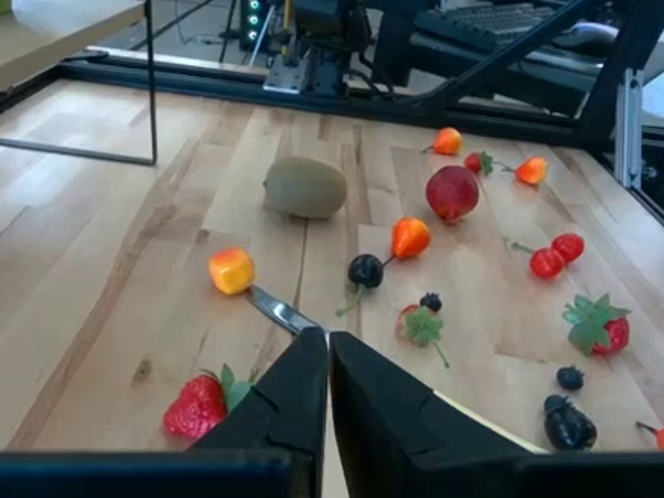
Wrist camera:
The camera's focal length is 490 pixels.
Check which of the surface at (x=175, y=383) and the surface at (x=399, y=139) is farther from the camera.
Ranking the surface at (x=175, y=383) and the surface at (x=399, y=139) by depth, the farther comes out as the surface at (x=399, y=139).

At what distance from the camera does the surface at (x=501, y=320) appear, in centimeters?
The surface at (x=501, y=320) appears at a camera distance of 36.2cm.

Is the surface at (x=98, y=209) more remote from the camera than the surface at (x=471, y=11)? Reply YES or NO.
NO

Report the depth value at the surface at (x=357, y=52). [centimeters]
The distance from the camera to the surface at (x=357, y=52) is 68.7cm.

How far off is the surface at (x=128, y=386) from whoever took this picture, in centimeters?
As far as I can tell, the surface at (x=128, y=386) is 25.8cm from the camera.

